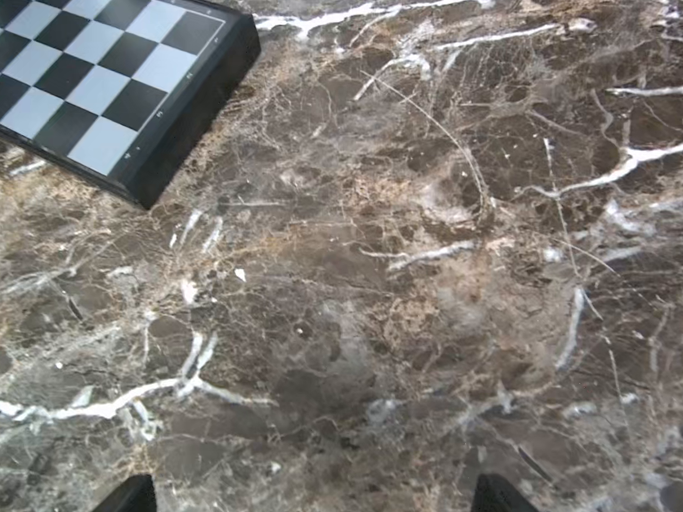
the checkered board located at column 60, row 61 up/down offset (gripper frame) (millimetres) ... 96 up
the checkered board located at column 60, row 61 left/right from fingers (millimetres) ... 174 left
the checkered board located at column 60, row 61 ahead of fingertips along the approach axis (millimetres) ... 228
